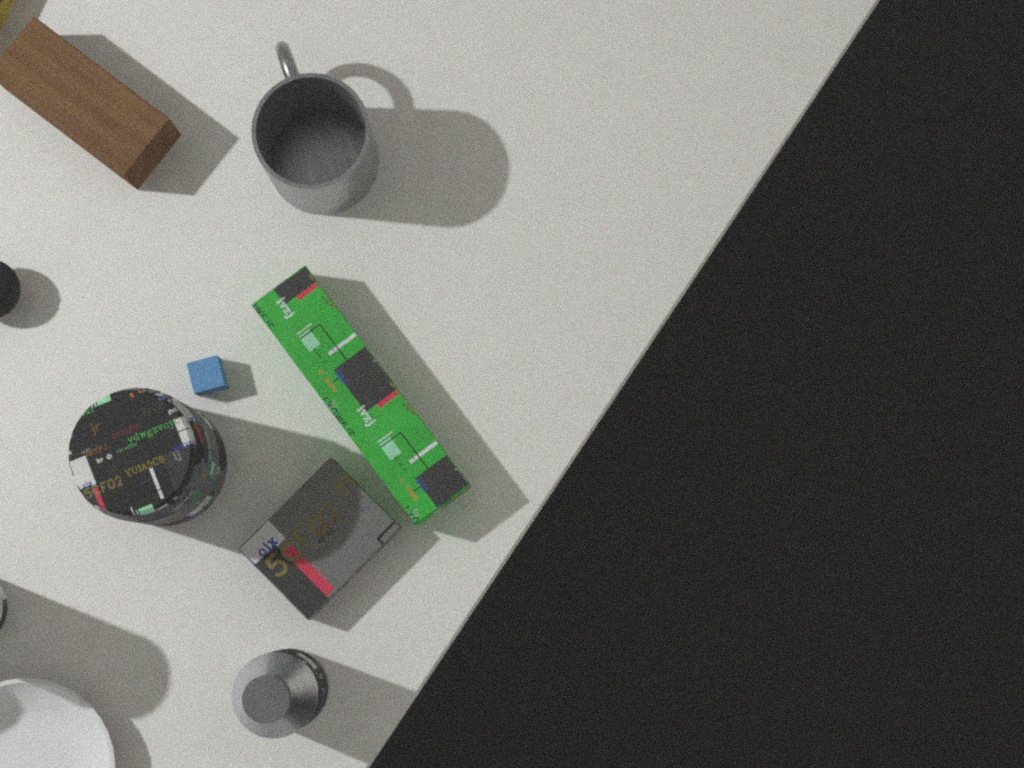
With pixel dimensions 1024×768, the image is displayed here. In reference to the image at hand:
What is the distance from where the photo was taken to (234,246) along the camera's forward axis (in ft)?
4.334

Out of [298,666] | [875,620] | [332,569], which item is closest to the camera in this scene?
[298,666]

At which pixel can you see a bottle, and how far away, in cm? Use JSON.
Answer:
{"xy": [280, 692], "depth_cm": 115.4}

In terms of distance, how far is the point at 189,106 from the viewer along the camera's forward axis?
133.2 centimetres

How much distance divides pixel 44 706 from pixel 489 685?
918 mm

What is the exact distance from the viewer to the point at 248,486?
1302 millimetres

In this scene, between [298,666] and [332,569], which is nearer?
[298,666]

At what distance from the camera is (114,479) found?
1.176 m

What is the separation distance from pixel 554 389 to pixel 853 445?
3.076 feet

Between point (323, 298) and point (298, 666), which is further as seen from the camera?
point (323, 298)

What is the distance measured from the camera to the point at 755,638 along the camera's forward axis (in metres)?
2.143

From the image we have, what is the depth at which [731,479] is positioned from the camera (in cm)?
216.3

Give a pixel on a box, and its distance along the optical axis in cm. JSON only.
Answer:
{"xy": [361, 396], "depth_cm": 127.0}

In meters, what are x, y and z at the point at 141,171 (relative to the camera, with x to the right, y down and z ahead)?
(-0.264, -0.151, 1.304)

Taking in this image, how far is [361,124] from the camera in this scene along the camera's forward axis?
1.323 meters

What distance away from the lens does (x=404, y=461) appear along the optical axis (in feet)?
4.151

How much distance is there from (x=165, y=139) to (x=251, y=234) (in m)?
0.090

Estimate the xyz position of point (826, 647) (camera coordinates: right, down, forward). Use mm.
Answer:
(367, 308, 2142)

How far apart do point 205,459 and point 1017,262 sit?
1288mm
